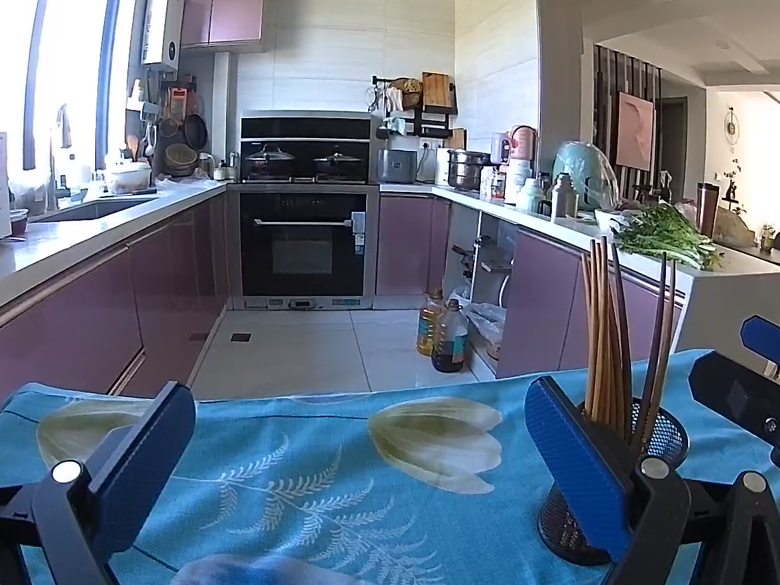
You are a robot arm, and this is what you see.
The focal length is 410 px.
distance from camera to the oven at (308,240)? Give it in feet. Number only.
8.1
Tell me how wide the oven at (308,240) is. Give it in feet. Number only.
2.7
